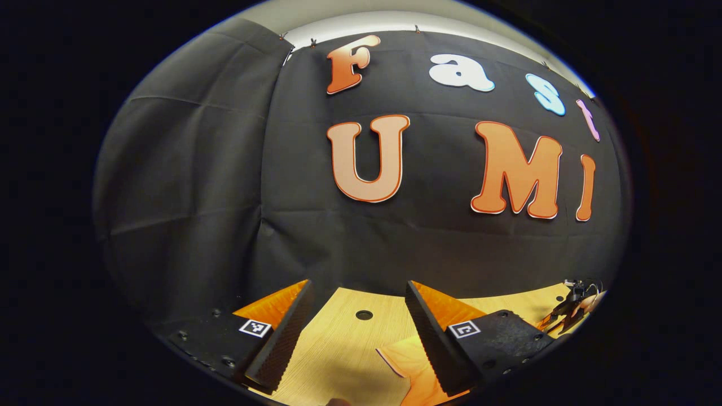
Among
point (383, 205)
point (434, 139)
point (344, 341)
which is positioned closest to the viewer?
point (344, 341)

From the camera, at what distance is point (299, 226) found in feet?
2.080

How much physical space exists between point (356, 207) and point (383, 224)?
0.382 ft

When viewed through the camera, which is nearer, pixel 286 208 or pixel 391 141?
pixel 391 141

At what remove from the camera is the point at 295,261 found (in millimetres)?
640

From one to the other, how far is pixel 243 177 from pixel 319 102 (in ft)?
1.512

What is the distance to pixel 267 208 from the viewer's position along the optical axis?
617mm

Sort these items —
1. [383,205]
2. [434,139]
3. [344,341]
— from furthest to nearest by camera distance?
[383,205]
[434,139]
[344,341]

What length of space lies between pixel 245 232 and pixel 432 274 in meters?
0.702

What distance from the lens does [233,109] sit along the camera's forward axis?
465mm

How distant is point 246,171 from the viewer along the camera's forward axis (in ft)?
1.838

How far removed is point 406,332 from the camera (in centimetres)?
38.2

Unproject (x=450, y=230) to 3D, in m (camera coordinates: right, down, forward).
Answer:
(0.283, 0.083, 0.512)

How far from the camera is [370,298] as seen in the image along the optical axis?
1.869 ft

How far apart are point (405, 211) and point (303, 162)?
419 mm

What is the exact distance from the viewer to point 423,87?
45.2 cm

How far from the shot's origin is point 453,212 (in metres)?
0.497

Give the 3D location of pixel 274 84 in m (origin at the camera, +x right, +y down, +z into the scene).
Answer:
(-0.396, -0.643, 0.572)

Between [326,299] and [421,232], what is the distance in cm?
48.5

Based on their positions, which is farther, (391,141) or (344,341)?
(391,141)

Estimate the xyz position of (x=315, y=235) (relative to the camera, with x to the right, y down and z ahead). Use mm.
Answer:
(-168, 120, 646)

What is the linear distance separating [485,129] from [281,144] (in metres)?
0.718

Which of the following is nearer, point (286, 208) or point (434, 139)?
point (434, 139)
